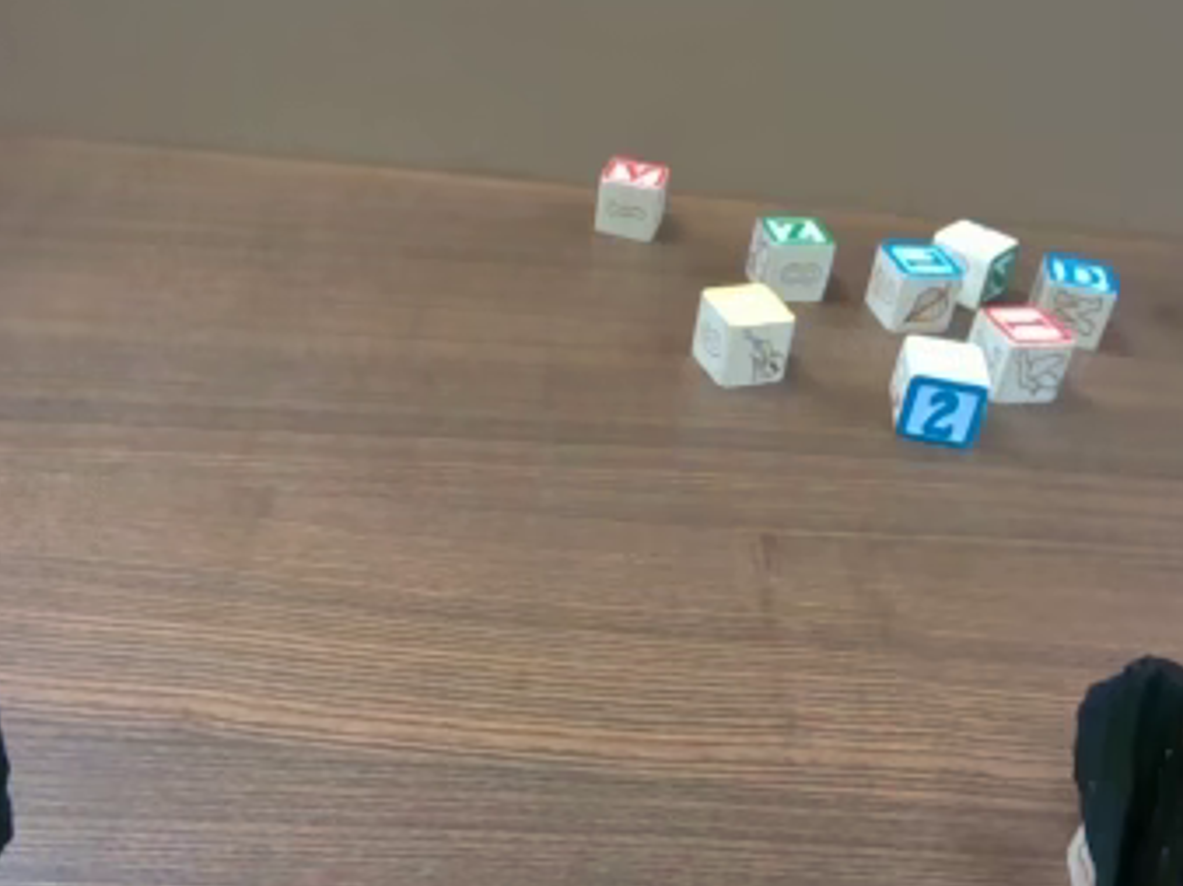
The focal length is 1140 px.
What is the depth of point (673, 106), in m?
0.61
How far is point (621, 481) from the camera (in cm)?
40.0
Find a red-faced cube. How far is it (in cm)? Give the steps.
Position in the image: (1023, 337)
Edges: (1022, 306), (1022, 400)
Span in the image = 400 - 306 = 94 px
True span ≈ 3.9 cm
Depth = focal length * true span / span in the image = 1140 * 3.9 / 94 = 47.3 cm
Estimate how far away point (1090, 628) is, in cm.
36.1
